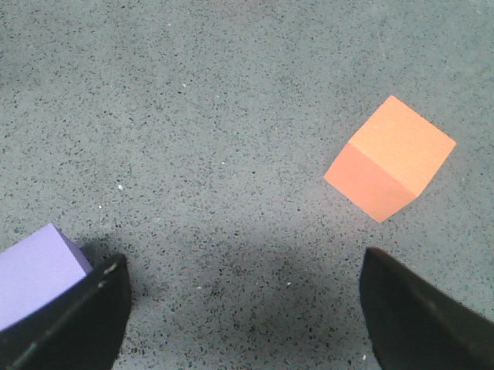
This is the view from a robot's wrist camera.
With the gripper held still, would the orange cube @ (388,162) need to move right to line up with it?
No.
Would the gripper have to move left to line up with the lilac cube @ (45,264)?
Yes.
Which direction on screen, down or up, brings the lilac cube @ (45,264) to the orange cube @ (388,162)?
Up.
